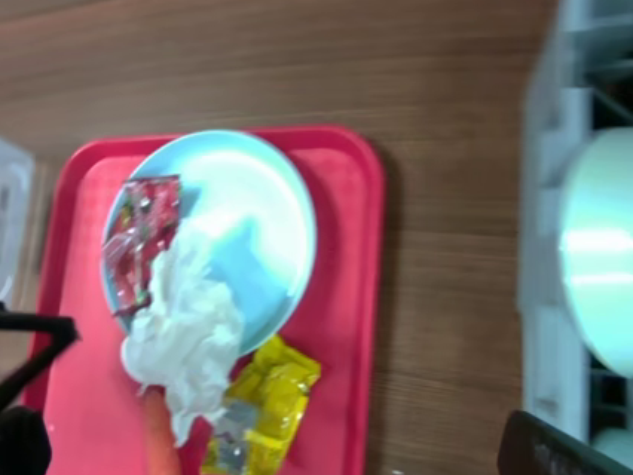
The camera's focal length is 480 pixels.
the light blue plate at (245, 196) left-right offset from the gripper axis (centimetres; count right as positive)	-2.0
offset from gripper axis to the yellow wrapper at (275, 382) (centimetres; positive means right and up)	(0.4, -14.7)
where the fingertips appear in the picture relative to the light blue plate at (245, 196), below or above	below
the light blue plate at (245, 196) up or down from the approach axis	down
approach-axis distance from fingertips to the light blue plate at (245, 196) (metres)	0.293
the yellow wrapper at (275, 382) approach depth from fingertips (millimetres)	195
